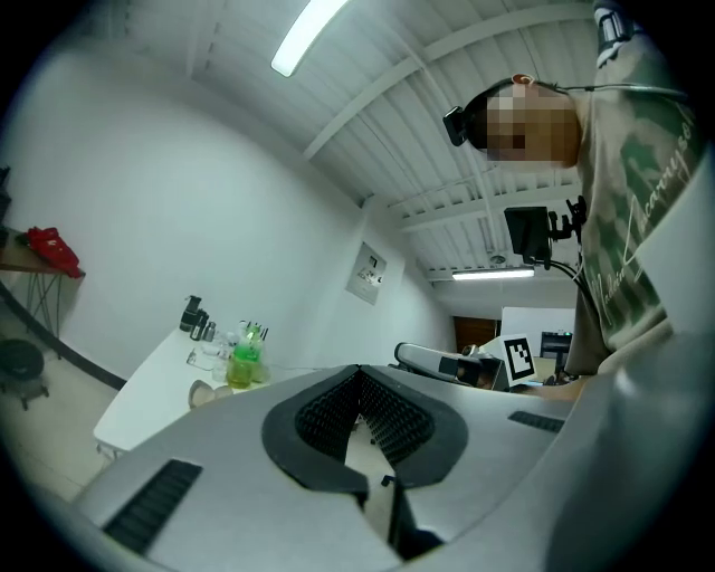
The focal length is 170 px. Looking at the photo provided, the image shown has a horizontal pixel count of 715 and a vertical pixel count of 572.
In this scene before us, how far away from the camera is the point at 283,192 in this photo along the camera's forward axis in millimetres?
1440

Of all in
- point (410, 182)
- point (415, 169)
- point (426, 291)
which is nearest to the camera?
point (415, 169)

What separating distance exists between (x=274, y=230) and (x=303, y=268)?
449 mm

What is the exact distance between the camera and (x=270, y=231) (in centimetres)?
138.7

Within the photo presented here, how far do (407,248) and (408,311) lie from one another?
3.722ft

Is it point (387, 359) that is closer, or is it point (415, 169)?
point (415, 169)

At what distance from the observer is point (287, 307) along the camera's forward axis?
149.9 centimetres

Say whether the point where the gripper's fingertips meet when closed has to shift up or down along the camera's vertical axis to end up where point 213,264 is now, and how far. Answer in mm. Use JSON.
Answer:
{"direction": "up", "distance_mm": 215}

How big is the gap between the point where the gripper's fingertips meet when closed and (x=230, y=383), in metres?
0.822

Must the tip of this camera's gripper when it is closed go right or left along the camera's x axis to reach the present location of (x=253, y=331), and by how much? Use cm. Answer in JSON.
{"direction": "left", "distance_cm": 47.2}

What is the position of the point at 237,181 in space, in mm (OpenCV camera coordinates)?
(-1032, -898, 1149)

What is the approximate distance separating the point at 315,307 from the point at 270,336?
20.41 inches

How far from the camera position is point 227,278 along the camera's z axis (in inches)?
45.49

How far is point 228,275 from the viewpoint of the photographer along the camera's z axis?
1163mm

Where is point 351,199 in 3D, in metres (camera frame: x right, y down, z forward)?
(-0.068, -1.108, 2.047)

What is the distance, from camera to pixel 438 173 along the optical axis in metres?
1.495

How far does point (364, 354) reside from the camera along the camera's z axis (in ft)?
6.048

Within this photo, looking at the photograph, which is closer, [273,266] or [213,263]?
[213,263]

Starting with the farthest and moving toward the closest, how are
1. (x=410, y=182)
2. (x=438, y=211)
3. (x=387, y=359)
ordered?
(x=387, y=359) > (x=438, y=211) > (x=410, y=182)

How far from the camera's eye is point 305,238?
1.615m

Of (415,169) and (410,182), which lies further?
(410,182)

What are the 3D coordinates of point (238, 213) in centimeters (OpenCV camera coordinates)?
(-99.0, -59.7, 118.9)

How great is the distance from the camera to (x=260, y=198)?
4.283ft

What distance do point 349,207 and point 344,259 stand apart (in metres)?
0.726

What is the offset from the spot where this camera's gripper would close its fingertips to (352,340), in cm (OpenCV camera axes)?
(-5.1, 53.2, 162.3)

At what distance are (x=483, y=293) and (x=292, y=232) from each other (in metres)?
3.648

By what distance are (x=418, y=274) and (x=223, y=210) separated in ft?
10.282
